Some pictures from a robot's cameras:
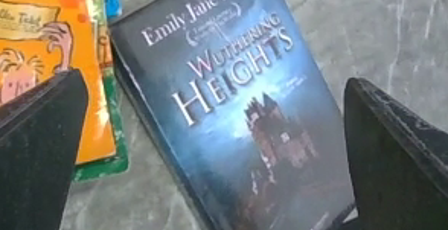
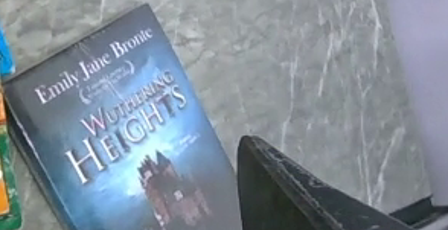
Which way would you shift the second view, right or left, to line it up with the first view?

Right.

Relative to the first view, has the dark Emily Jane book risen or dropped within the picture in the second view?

Dropped.

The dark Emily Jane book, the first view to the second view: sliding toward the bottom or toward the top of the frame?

Toward the bottom.

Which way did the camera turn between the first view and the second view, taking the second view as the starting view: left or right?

Left.

